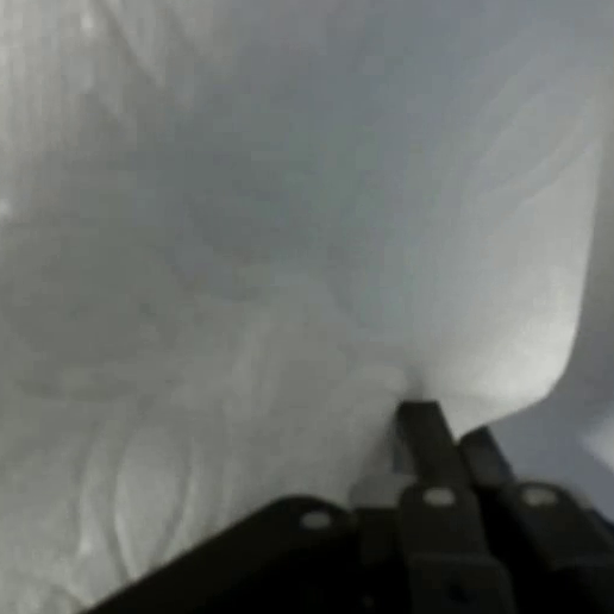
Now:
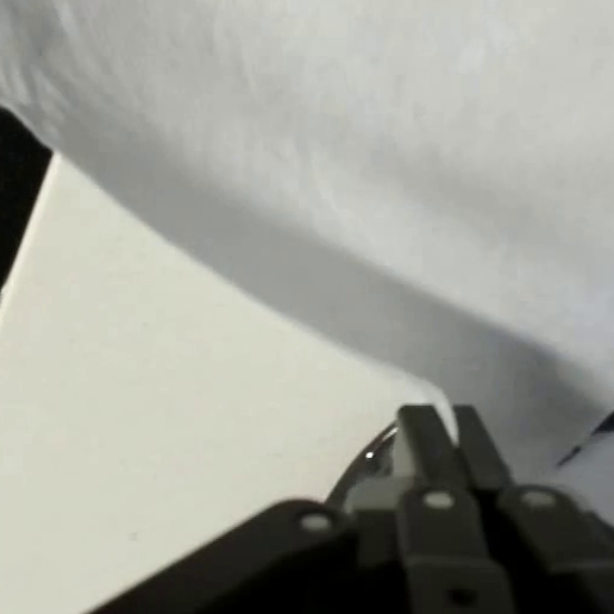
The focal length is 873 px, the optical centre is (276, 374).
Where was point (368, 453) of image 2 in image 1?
out of view
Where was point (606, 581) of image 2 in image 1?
on the gripper
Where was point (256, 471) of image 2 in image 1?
out of view
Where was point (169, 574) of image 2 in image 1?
on the gripper
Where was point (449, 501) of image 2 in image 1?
on the gripper
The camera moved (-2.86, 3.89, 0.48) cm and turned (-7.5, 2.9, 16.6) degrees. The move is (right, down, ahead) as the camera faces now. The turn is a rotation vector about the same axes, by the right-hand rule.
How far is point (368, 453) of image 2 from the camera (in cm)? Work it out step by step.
In image 1: out of view, so can't triangulate
Depth by eye ≈ 23.3 cm
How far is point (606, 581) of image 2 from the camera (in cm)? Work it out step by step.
In image 1: it moves with the camera, so can't triangulate
Depth by eye ≈ 10.0 cm
